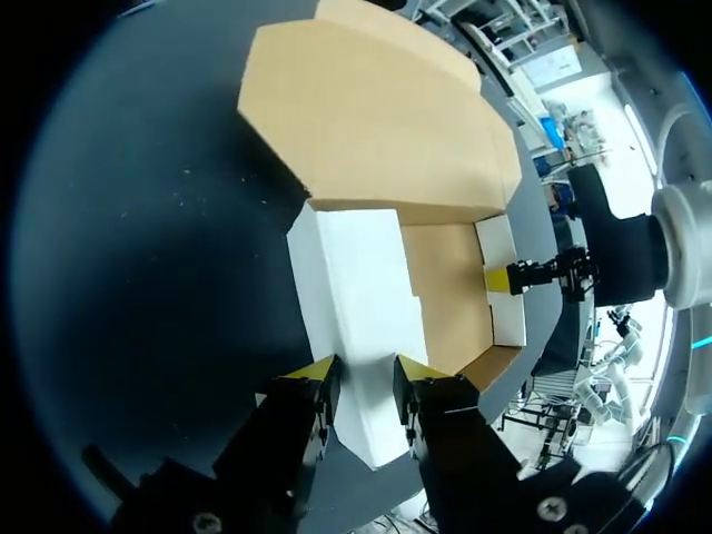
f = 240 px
**In this photo, does pixel (x=497, y=354) lie less than 20 inches from the point the shot was taken from?
Options: Yes | No**
Yes

**Out of pixel (x=280, y=365) and pixel (x=534, y=111), which is closer in?
Options: pixel (x=534, y=111) | pixel (x=280, y=365)**
pixel (x=280, y=365)

**In this picture, how far from the camera is pixel (x=270, y=189)?
Options: 4.9 inches | 3.1 inches**
4.9 inches

**How far is it from pixel (x=497, y=354) over to pixel (x=366, y=408)?
Options: 6.8 inches | 4.0 inches**
6.8 inches

